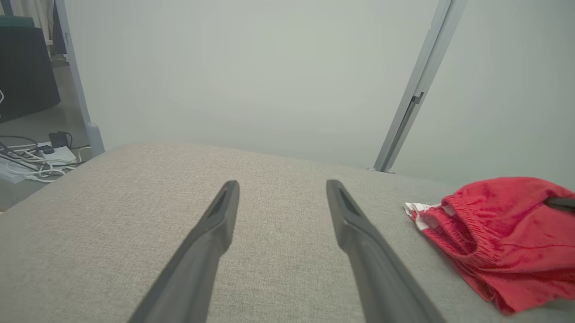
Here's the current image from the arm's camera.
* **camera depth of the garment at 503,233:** 9 inches
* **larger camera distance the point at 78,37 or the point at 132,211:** The point at 78,37
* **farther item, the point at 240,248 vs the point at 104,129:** The point at 104,129
